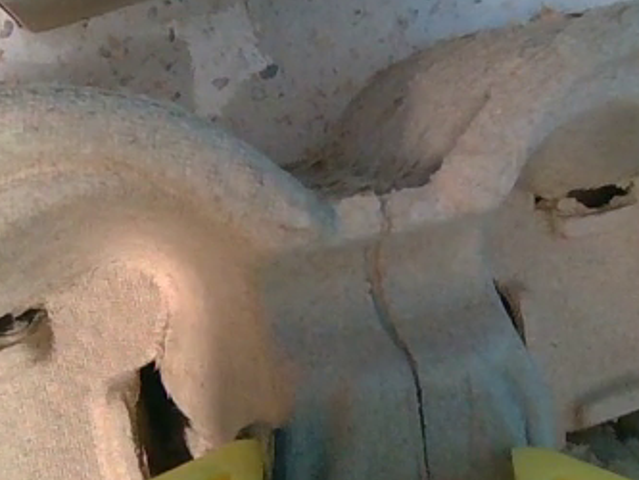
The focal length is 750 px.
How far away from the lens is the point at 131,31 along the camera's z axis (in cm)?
16.8

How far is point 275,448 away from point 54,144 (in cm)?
4.2

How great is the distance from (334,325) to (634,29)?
57mm

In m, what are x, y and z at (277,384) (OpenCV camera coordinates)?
(-0.005, 0.017, 0.089)

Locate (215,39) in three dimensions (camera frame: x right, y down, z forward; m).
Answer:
(-0.024, -0.046, 0.173)

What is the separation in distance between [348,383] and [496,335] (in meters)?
0.019

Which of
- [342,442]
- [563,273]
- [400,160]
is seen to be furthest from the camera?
[563,273]

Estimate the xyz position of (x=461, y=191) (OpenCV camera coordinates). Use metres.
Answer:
(0.018, -0.006, 0.092)

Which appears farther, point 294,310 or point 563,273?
point 563,273

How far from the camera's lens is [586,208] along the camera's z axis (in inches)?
5.99

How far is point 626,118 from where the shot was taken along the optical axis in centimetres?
10.7

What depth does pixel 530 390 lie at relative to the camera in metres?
0.091

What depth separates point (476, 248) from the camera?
93 mm

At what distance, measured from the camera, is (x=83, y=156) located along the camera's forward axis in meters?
0.085

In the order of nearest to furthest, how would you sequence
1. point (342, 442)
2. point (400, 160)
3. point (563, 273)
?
point (342, 442) < point (400, 160) < point (563, 273)

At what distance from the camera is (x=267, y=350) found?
0.091 metres

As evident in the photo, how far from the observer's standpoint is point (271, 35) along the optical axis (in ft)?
0.577

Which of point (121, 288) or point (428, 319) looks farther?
point (121, 288)

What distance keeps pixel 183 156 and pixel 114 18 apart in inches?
3.68

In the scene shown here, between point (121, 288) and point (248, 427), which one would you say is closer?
point (248, 427)

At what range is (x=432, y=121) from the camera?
108mm

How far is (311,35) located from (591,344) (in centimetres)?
9.6

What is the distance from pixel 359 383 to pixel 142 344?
5.4 centimetres
